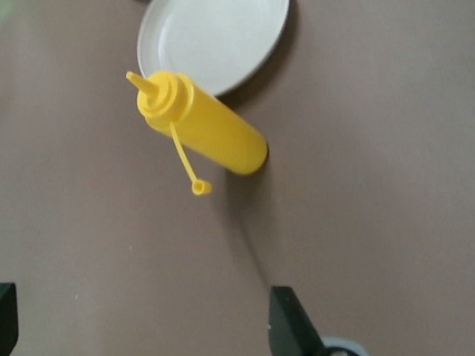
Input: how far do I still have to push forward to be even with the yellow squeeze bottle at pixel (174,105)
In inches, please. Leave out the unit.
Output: 5.8
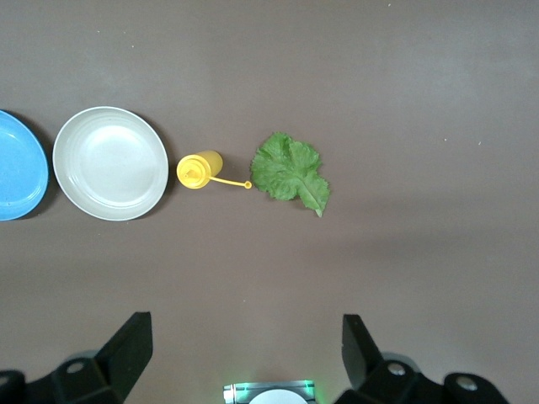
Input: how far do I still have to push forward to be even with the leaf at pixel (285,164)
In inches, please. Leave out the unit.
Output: 16.8
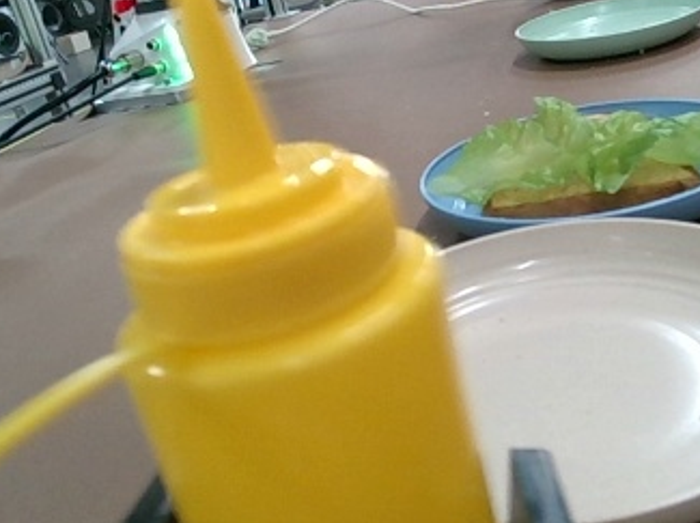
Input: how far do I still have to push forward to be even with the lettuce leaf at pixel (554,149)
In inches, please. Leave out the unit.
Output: 12.0
